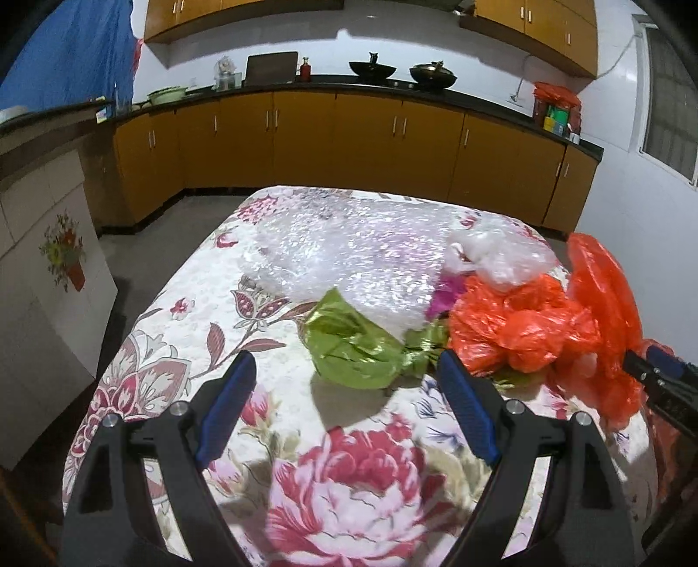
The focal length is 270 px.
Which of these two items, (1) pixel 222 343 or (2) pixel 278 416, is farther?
(1) pixel 222 343

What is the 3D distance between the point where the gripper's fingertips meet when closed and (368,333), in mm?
46

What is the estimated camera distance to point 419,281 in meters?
0.186

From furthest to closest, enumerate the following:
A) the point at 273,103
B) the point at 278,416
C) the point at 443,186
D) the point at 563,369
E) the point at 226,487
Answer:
the point at 443,186, the point at 273,103, the point at 563,369, the point at 278,416, the point at 226,487

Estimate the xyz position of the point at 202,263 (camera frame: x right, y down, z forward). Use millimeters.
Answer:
(-167, -24, 277)

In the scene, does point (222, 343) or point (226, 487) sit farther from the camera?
point (222, 343)

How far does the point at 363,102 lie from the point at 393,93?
181 mm

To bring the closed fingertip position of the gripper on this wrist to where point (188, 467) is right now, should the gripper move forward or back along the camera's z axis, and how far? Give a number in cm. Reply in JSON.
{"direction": "back", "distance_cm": 8.5}

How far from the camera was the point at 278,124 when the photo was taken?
1370 millimetres

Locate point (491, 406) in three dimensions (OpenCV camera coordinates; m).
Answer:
(0.047, 0.040, 0.072)

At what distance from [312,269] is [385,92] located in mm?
1456

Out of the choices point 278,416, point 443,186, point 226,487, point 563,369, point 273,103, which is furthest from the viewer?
point 443,186

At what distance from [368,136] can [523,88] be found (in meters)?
1.502

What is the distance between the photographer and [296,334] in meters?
0.212

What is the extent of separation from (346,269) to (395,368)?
0.090m

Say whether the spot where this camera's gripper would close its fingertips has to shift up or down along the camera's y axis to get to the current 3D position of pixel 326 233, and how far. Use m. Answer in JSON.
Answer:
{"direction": "up", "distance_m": 0.086}

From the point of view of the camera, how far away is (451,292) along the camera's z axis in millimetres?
222

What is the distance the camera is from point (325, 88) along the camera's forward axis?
1.221 m

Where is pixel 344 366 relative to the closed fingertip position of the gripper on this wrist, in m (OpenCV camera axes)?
(-0.001, 0.013, 0.021)

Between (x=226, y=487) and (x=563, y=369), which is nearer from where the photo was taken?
(x=226, y=487)

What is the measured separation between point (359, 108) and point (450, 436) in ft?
5.194

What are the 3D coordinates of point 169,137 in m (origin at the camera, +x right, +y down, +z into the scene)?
(-1.206, -1.000, 1.319)

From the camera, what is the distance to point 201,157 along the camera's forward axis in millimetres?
1503

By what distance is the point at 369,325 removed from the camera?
18.0 centimetres

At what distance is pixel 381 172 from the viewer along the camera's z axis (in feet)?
5.001

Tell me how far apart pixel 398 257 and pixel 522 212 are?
6.098ft

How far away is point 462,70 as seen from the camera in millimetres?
1404
